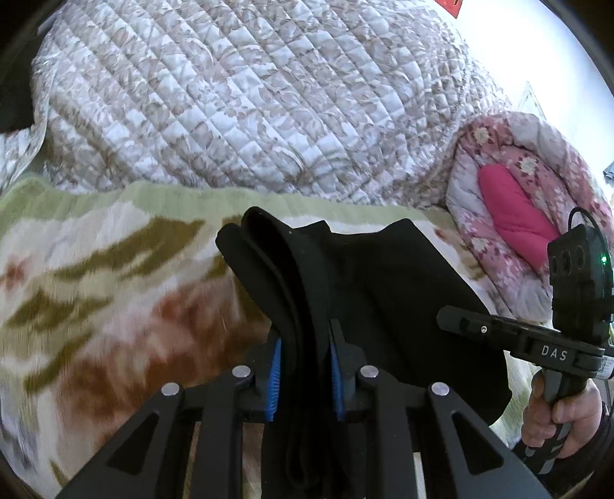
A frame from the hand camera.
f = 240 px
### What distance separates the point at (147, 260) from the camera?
Roughly 20.9 centimeters.

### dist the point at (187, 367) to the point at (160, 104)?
Just about 32.9 centimeters.

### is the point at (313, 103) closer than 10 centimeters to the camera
No.

